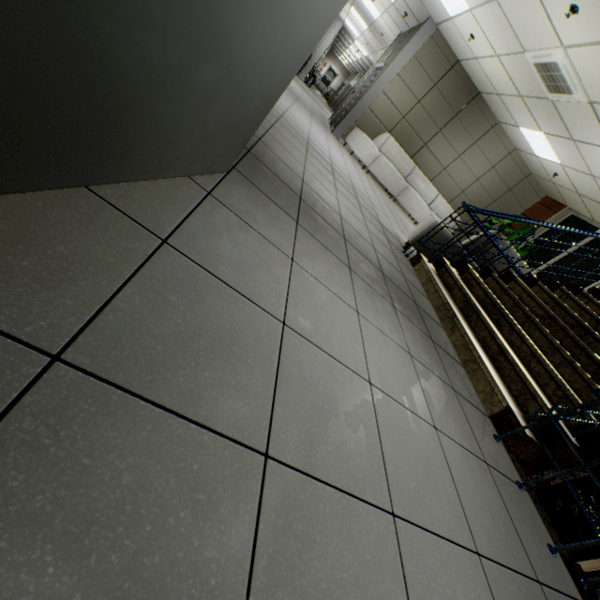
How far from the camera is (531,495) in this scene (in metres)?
1.89

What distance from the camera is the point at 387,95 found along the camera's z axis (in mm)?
8078

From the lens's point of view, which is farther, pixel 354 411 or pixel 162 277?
pixel 354 411

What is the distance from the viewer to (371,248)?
3025mm

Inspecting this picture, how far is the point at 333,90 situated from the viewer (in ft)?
107

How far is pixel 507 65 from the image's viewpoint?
233 inches

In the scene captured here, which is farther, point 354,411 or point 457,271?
point 457,271

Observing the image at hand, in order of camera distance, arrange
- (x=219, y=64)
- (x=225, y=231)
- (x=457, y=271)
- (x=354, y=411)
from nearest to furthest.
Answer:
(x=219, y=64)
(x=354, y=411)
(x=225, y=231)
(x=457, y=271)

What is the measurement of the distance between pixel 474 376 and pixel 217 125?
105 inches

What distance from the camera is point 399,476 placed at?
3.51 ft

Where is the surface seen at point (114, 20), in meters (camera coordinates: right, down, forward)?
(-0.34, -0.51, 0.55)

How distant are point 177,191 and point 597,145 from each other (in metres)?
7.59

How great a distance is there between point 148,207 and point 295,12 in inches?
31.0

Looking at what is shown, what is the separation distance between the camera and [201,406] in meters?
0.70

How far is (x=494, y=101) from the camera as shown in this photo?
24.9ft

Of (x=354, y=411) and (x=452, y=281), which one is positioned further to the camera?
(x=452, y=281)

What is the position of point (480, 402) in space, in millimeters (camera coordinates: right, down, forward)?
(1428, 812, 2373)

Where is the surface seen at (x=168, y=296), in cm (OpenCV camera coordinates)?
(-37, -1, 84)

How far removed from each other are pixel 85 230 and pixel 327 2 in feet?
3.68

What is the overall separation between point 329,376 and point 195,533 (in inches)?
27.0

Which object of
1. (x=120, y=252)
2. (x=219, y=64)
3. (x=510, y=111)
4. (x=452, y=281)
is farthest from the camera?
(x=510, y=111)

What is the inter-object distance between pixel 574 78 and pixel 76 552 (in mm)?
7204

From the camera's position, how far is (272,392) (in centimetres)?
89
